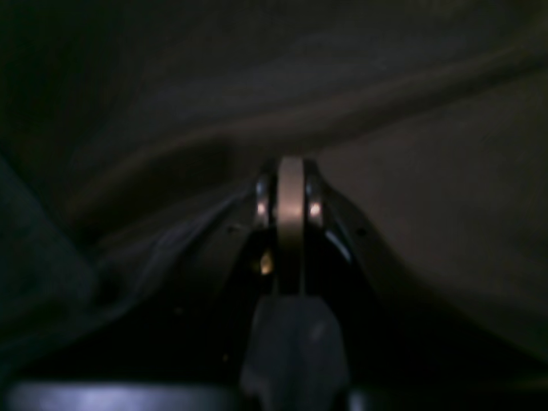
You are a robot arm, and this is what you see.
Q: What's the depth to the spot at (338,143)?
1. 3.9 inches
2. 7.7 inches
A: 2
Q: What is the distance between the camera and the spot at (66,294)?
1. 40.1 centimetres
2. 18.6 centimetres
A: 2
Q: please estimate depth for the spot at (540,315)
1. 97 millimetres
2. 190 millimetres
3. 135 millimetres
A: 2
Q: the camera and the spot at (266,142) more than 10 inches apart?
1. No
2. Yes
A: 1
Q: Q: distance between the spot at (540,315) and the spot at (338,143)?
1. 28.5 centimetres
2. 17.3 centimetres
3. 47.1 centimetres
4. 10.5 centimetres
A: 2
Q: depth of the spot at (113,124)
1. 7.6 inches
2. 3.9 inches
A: 1
